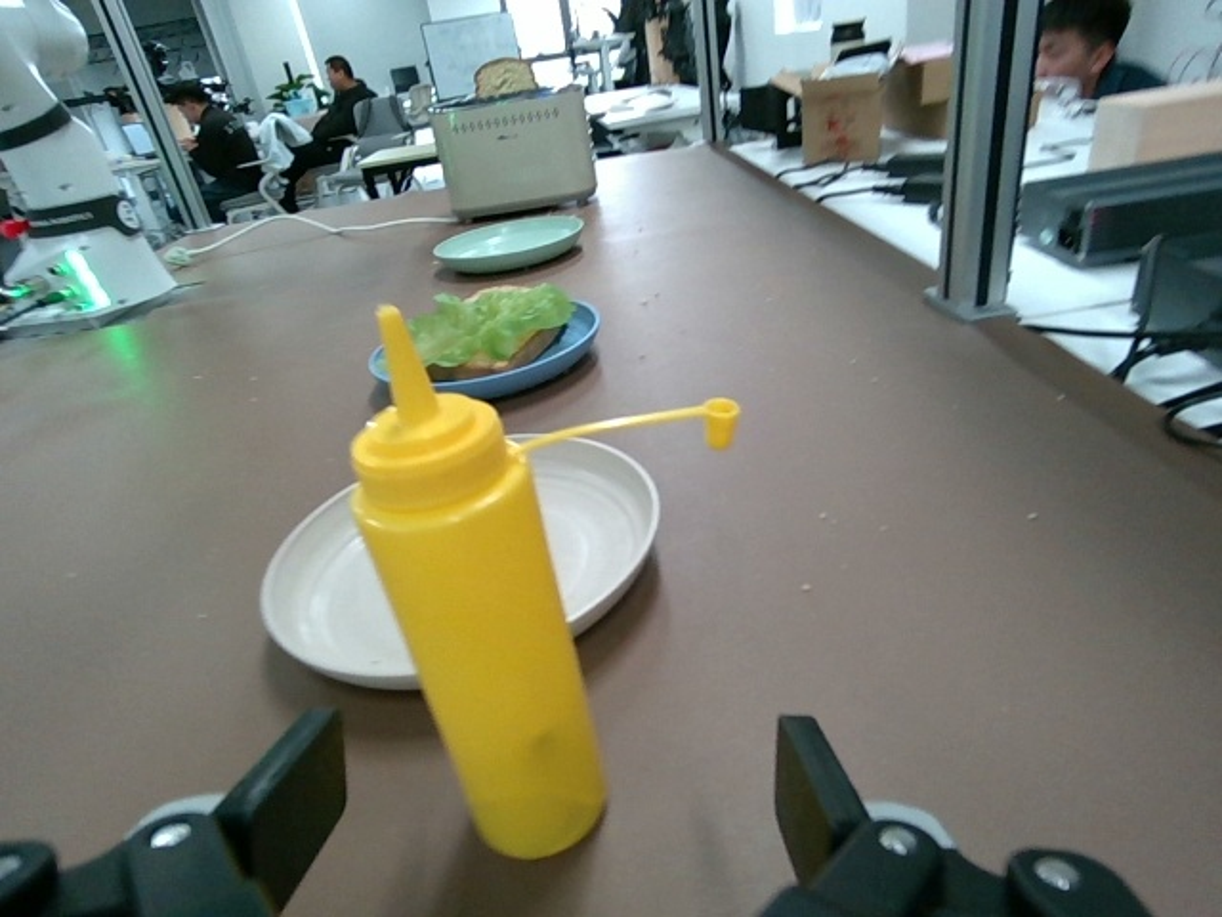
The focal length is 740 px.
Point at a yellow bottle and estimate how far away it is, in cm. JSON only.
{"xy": [447, 514], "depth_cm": 17.6}
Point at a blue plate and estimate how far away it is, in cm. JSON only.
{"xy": [569, 352], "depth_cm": 57.4}
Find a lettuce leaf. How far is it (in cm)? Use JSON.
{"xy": [485, 329], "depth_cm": 61.7}
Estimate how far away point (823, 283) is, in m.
0.710
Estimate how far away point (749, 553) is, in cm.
36.4
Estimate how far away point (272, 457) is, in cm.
54.4
